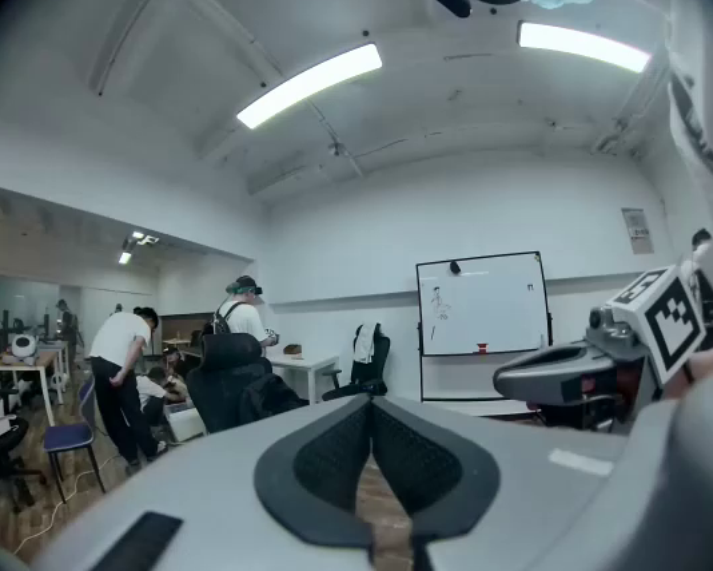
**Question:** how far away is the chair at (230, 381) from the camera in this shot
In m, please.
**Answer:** 0.86 m

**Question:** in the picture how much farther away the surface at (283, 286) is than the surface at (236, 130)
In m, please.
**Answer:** 1.08 m

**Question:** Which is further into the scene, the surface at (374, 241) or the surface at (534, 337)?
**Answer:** The surface at (374, 241)

